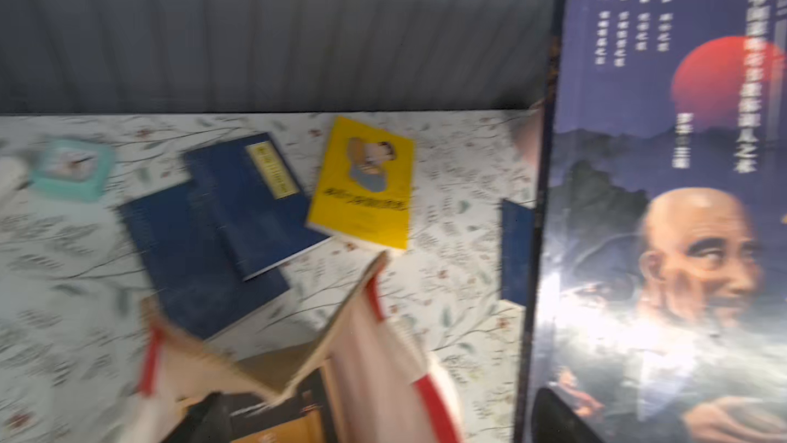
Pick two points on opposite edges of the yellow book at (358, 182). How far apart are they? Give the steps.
Real size ≈ 14.2 cm
Opposite edges: (320, 172), (410, 196)
Size in pixels = √((410 - 320)² + (196 - 172)²) = 93 px
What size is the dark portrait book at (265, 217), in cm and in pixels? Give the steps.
Real size ≈ 18.3 cm
Opposite edges: (227, 141), (286, 259)
Size in pixels = √((286 - 227)² + (259 - 141)²) = 132 px
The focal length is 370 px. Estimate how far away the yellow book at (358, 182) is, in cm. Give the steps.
Depth = focal length · real size / size in pixels = 370 · 14.2 / 93 = 56.5 cm
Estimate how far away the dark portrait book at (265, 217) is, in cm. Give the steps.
Depth = focal length · real size / size in pixels = 370 · 18.3 / 132 = 51.3 cm
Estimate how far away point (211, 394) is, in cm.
9.2
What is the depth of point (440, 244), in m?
0.568
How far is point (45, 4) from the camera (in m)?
0.392
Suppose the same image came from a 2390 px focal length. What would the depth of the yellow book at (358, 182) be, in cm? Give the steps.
Depth = focal length · real size / size in pixels = 2390 · 14.2 / 93 = 364.9 cm
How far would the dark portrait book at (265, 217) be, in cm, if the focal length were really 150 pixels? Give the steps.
Depth = focal length · real size / size in pixels = 150 · 18.3 / 132 = 20.8 cm
